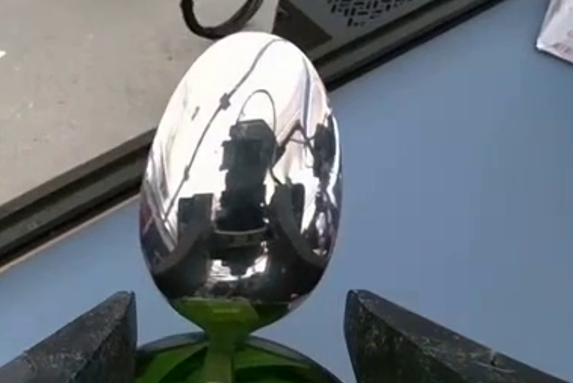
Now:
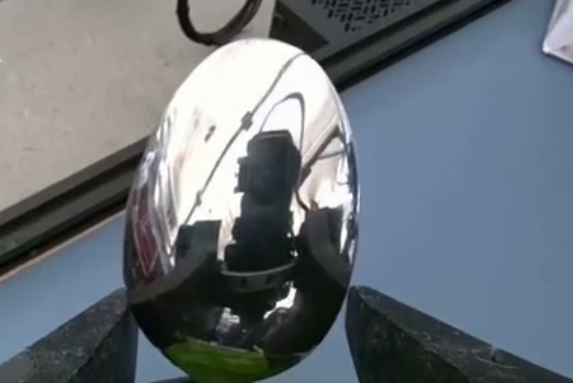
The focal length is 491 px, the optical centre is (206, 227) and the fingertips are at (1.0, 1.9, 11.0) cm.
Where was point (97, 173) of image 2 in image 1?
[105, 163]
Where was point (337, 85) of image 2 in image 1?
[339, 79]
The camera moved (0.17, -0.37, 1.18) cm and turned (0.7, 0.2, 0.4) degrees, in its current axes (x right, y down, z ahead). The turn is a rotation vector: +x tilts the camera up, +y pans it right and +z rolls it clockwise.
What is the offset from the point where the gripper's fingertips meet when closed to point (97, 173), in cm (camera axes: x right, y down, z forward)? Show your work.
Match in image 1: (105, 163)
Lens distortion: small
Without the rotation = (105, 163) rotated by (-0.7, -0.2, -0.4) degrees = (103, 170)
Shift in x = 103 − 97 = 6 px, too small to triangulate
Depth ≈ 22.4 cm
Right of the camera = (x − centre x) × depth ÷ focal length = (97 − 206) × 22.4 ÷ 491 = -5.0 cm
Down from the camera = (y − centre y) × depth ÷ focal length = (173 − 227) × 22.4 ÷ 491 = -2.5 cm
From the fingertips = (right, down, depth) − fingertips = (-5.0, -2.5, 22.4) − (1.0, 1.9, 11.0) = (-6.0, -4.4, 11.4) cm
If I closed now, would that point be between the fingertips? no
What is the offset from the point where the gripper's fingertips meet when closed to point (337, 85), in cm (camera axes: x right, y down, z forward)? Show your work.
Match in image 1: (339, 79)
Lens distortion: small
Without the rotation = (339, 79) rotated by (-0.7, -0.2, -0.4) degrees = (336, 85)
Shift in x = 336 − 337 = -1 px, too small to triangulate
Depth ≈ 26.8 cm
Right of the camera = (x − centre x) × depth ÷ focal length = (337 − 206) × 26.8 ÷ 491 = 7.2 cm
Down from the camera = (y − centre y) × depth ÷ focal length = (85 − 227) × 26.8 ÷ 491 = -7.8 cm
From the fingertips = (right, down, depth) − fingertips = (7.2, -7.8, 26.8) − (1.0, 1.9, 11.0) = (6.2, -9.7, 15.8) cm
If I closed now, would that point be between the fingertips? no
